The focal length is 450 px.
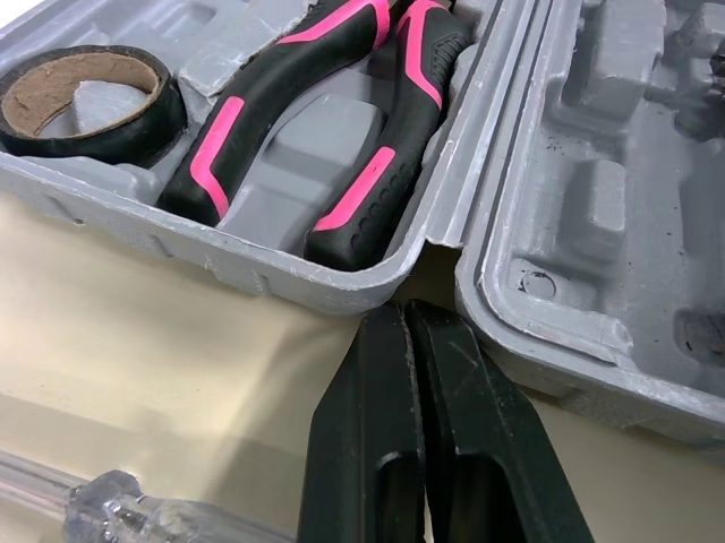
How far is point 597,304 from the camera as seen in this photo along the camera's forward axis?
0.353ft

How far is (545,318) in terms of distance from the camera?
0.077 meters

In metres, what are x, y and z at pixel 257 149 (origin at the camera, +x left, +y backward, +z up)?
(0.028, -0.119, 0.033)

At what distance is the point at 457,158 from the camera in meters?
0.098

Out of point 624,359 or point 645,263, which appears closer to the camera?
point 624,359

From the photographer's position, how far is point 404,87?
11.9 centimetres

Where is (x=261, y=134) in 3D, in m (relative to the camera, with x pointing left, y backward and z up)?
(0.027, -0.116, 0.036)

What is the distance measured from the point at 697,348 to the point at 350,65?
0.406 ft

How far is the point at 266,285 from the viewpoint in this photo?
0.094m

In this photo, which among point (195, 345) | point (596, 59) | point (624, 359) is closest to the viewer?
point (624, 359)

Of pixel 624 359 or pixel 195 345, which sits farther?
pixel 195 345

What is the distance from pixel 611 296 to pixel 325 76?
10.2cm

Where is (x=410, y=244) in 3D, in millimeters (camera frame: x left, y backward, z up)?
(-9, -84, 5)

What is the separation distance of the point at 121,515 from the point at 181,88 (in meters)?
0.104

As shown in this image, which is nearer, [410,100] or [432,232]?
[432,232]

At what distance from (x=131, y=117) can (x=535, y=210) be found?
0.346 ft

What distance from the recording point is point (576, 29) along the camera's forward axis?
0.451 ft

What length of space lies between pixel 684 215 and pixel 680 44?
69mm

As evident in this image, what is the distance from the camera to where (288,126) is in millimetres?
124

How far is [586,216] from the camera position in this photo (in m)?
0.108

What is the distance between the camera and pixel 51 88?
0.122m

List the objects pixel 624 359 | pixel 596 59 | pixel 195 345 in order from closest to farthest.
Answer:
1. pixel 624 359
2. pixel 195 345
3. pixel 596 59

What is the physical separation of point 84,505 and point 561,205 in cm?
12.7
